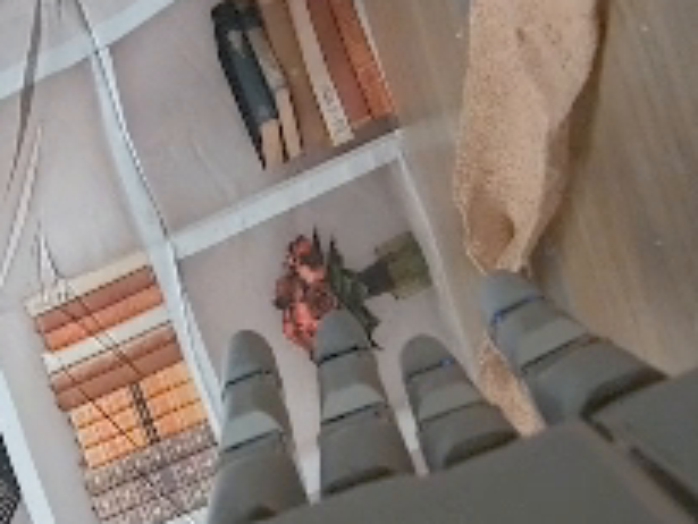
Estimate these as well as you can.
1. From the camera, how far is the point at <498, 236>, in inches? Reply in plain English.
In this image, the depth of the point at <498, 236> is roughly 11.9 inches.
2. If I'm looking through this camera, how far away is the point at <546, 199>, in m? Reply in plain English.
The distance between the lens and the point at <546, 199> is 0.252 meters.
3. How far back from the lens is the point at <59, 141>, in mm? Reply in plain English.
The point at <59, 141> has a depth from the camera of 573 millimeters.
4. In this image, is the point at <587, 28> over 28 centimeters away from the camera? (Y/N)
N
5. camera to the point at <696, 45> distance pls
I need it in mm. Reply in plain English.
The depth of the point at <696, 45> is 164 millimeters.
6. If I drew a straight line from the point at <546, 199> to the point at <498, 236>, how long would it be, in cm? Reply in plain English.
The vector from the point at <546, 199> to the point at <498, 236> has a length of 5.2 centimeters.
